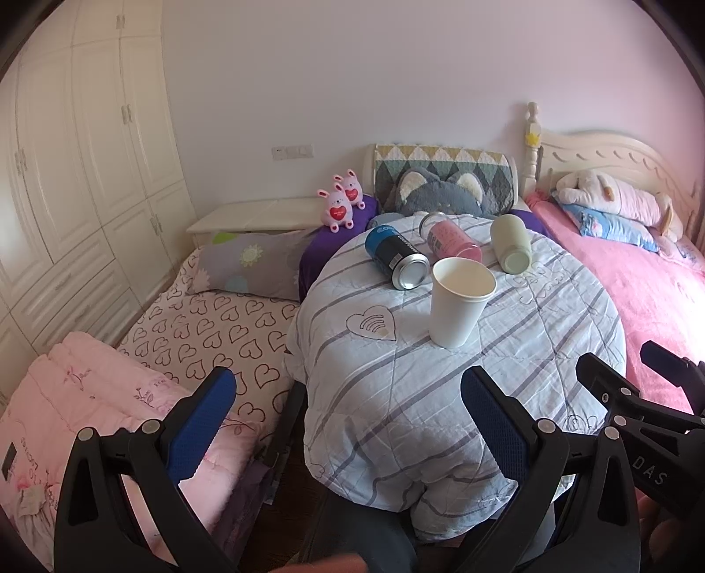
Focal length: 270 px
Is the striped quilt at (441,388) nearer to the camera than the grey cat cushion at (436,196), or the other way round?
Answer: The striped quilt sits closer.
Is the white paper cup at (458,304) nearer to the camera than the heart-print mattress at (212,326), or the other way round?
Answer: The white paper cup sits closer.
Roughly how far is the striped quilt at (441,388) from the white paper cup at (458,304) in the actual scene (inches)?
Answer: Somewhere around 3.7 inches.
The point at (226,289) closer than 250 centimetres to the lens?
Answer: Yes.
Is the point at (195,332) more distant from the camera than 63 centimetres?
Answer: Yes.
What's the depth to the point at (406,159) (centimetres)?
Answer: That's 116.2 centimetres.
